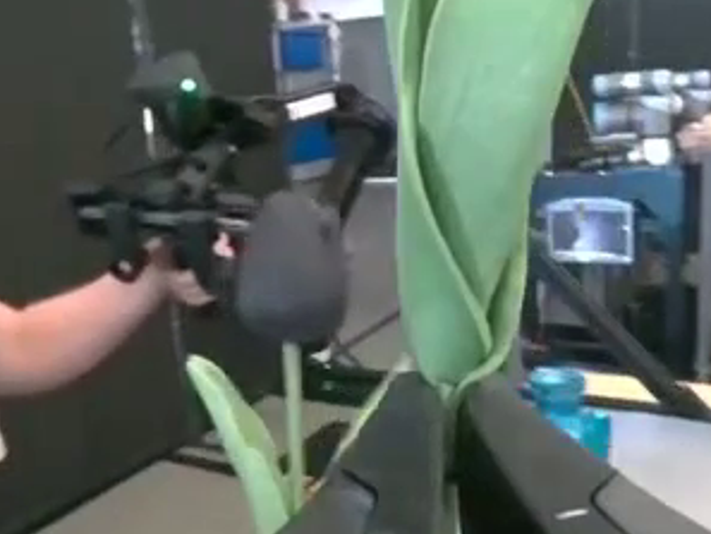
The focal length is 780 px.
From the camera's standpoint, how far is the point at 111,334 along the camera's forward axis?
813 millimetres

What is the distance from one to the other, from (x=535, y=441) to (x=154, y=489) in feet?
8.321

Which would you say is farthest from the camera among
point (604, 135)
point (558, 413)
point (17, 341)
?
point (604, 135)

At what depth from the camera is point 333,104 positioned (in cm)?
86.6

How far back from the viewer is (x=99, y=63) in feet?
7.889

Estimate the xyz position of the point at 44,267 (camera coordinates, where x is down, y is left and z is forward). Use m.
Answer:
(0.000, 0.906, 2.278)

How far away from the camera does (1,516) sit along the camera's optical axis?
2193mm

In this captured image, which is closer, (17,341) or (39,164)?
(17,341)

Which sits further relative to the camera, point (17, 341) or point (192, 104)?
point (17, 341)

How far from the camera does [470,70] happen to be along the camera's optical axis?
0.101 m

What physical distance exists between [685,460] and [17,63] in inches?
81.95

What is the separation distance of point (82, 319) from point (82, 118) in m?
1.722

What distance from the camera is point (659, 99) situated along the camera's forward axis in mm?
2632

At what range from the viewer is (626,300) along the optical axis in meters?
2.870

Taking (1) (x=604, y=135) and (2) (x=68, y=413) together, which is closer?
(2) (x=68, y=413)

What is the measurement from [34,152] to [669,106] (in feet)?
6.767

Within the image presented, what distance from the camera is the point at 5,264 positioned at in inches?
85.89

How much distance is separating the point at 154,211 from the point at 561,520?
67.7 cm

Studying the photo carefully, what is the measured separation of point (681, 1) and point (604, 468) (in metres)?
4.434

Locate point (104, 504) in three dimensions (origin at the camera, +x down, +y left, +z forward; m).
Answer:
(0.724, 0.767, 2.379)

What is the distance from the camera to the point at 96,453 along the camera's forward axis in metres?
2.452

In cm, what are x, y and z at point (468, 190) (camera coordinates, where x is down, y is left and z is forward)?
(-1.0, -1.5, 10.4)

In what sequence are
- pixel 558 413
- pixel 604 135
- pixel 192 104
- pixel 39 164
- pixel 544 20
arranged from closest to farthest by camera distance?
pixel 544 20 → pixel 558 413 → pixel 192 104 → pixel 39 164 → pixel 604 135
